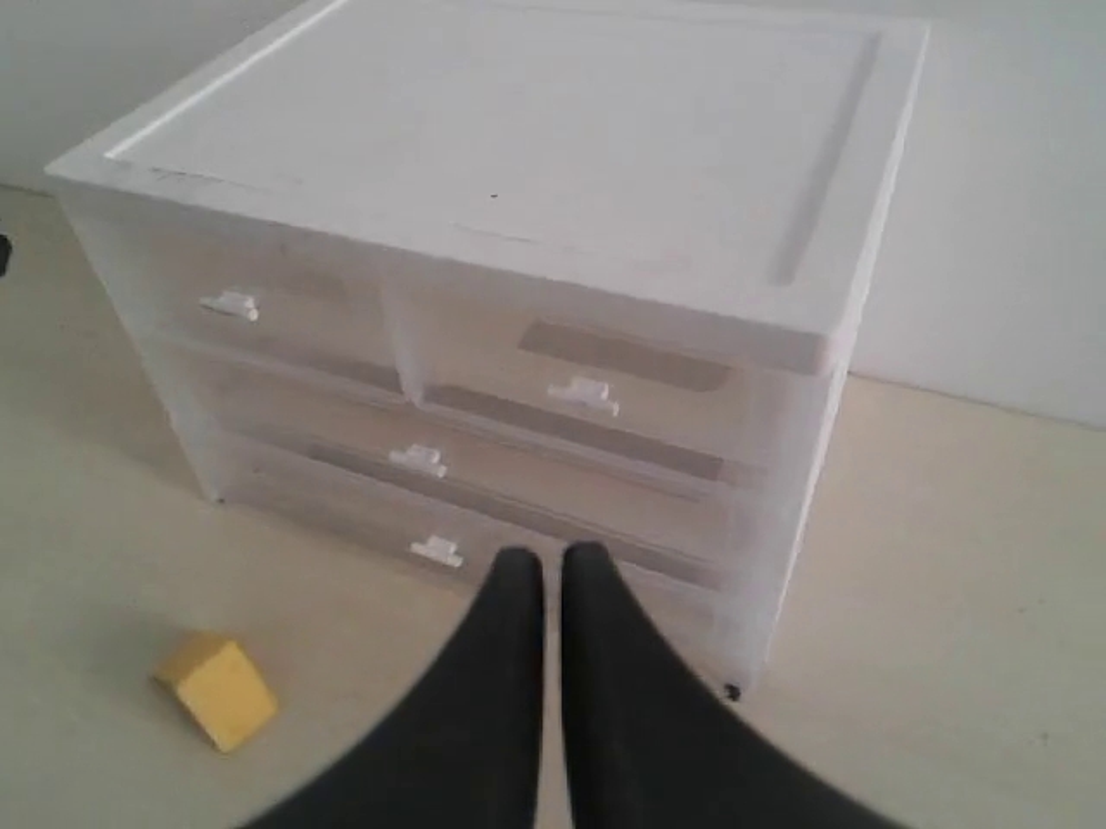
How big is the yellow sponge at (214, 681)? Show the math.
Real size ≈ 5.8 cm
Endpoints: (182, 645), (258, 729)
Size in the image = √((258 − 182)² + (729 − 645)²) = 113 px
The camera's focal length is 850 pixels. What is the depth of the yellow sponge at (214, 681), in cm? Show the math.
Distance = focal length × real size ÷ size in the image = 850 × 5.8 ÷ 113 = 43.6 cm
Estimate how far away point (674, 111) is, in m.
0.385
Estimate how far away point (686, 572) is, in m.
0.388
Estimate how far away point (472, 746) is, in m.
0.070
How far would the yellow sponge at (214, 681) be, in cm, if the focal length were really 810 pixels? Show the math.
Distance = focal length × real size ÷ size in the image = 810 × 5.8 ÷ 113 = 41.6 cm
